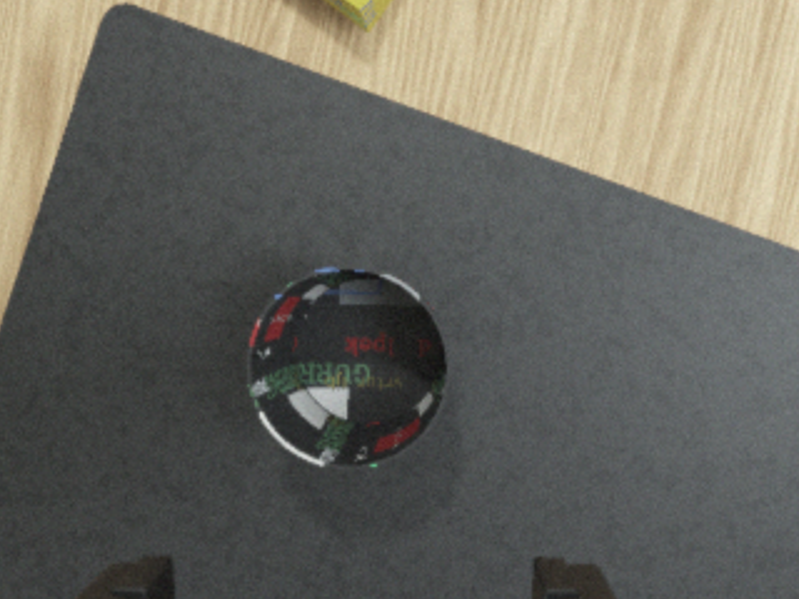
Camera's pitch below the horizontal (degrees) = 85
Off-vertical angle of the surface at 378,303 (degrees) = 90
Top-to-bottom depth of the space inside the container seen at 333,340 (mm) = 60
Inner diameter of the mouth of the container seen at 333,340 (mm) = 69
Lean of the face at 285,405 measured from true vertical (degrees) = 3
